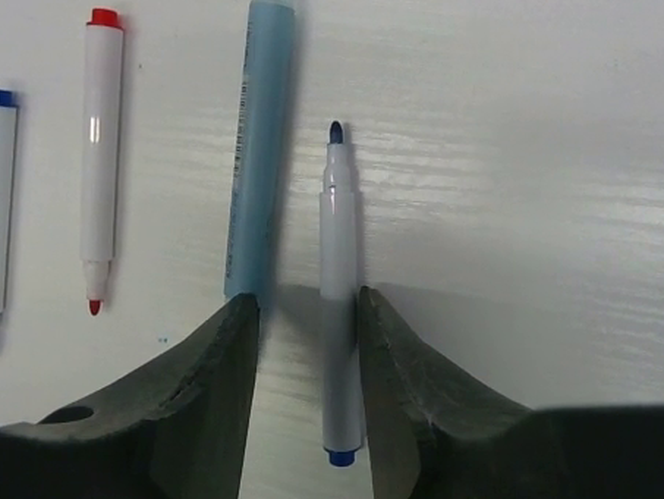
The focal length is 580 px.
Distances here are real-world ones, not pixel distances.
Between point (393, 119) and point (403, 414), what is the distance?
87 millimetres

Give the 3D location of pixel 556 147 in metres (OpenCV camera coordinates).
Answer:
(0.052, -0.023, 0.132)

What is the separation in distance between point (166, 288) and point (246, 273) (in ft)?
0.104

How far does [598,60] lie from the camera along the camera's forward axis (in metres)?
0.127

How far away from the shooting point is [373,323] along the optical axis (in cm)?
11.9

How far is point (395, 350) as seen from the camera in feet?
0.332

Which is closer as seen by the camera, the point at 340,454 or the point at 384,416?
the point at 384,416

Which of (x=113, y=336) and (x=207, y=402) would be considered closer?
(x=207, y=402)

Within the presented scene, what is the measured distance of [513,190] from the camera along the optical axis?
0.447 feet

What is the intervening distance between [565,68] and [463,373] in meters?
0.078

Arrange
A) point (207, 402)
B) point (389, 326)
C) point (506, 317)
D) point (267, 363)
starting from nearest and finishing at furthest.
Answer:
point (207, 402) < point (389, 326) < point (506, 317) < point (267, 363)

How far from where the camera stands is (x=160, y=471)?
6.3 cm

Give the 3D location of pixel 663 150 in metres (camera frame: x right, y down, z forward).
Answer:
(0.073, -0.022, 0.126)

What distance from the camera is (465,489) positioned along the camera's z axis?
4.9 centimetres

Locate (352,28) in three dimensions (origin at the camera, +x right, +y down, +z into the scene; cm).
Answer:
(0.5, -5.5, 14.3)

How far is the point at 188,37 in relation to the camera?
0.156 meters

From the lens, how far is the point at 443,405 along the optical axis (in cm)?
7.7

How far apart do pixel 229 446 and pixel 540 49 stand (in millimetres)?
108

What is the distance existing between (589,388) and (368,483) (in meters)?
0.063

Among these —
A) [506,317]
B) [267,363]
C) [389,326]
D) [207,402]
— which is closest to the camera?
[207,402]

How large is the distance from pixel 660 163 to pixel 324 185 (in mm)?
78

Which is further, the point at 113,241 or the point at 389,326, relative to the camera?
the point at 113,241

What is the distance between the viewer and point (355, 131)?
0.146 m
